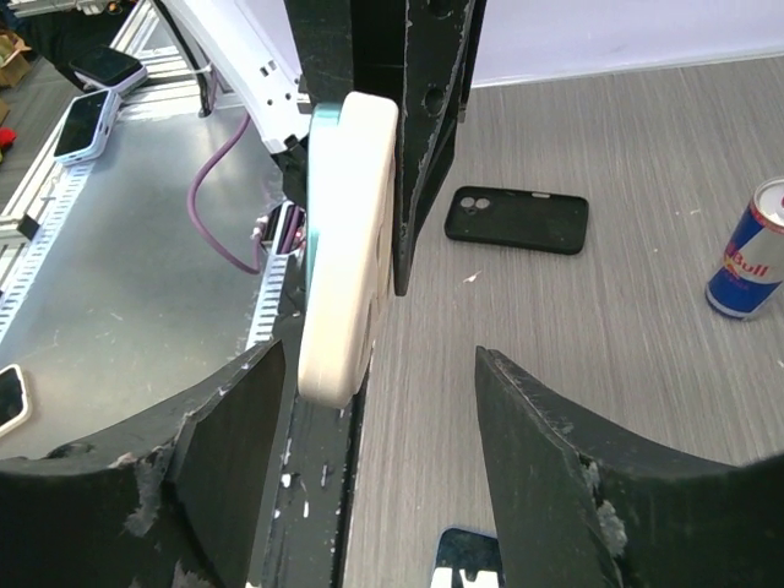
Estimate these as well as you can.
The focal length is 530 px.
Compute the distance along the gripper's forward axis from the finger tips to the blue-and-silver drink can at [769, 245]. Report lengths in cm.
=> 20.0 cm
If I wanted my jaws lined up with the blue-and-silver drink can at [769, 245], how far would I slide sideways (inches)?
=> right by 11.5 in
